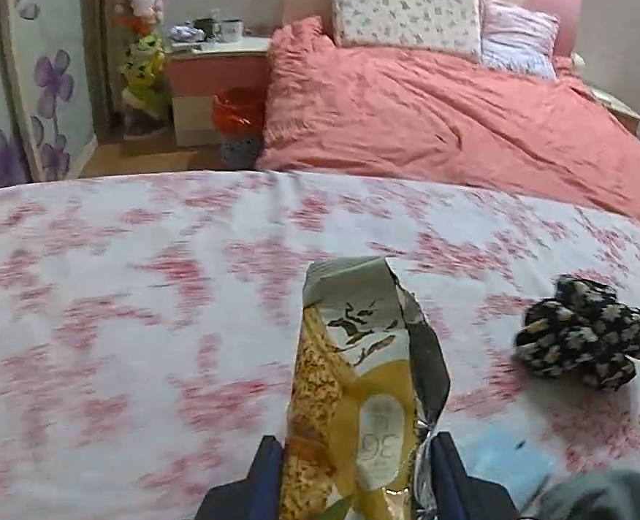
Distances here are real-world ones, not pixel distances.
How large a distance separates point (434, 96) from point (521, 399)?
1.347 m

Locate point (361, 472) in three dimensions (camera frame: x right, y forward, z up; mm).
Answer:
(10, 100, -51)

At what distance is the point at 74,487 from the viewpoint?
0.156m

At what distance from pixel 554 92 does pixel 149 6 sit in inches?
69.92

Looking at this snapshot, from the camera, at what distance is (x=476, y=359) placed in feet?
0.746

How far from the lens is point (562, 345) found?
202 millimetres

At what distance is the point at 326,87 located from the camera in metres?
1.279

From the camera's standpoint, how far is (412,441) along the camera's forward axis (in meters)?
0.105

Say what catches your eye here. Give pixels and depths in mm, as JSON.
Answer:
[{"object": "torn yellow-and-white foil snack wrapper", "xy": [354, 449], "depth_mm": 104}, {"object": "crumpled grey-green sock", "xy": [632, 515], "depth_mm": 132}]

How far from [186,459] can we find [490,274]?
0.715 feet

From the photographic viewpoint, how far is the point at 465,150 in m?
1.063

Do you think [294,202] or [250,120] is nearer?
[294,202]

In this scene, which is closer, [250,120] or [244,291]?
[244,291]

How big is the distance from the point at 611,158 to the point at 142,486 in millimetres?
1565

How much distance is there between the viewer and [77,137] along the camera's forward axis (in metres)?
1.750

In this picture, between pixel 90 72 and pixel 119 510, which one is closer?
pixel 119 510

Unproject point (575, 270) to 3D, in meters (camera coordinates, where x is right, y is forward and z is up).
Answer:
(0.191, 0.301, -0.002)

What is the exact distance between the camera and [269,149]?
42.82 inches
